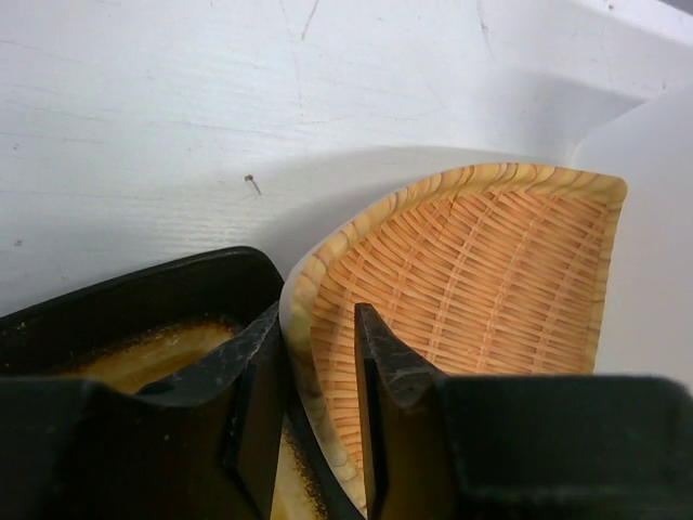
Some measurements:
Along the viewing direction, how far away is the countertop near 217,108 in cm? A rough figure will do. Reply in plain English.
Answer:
From the lens, the countertop near 217,108 is about 18 cm away.
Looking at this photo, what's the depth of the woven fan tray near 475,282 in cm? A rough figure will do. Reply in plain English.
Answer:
The range from the camera to the woven fan tray near 475,282 is 22 cm.
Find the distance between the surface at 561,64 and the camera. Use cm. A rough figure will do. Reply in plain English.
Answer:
The distance from the camera to the surface at 561,64 is 27 cm.
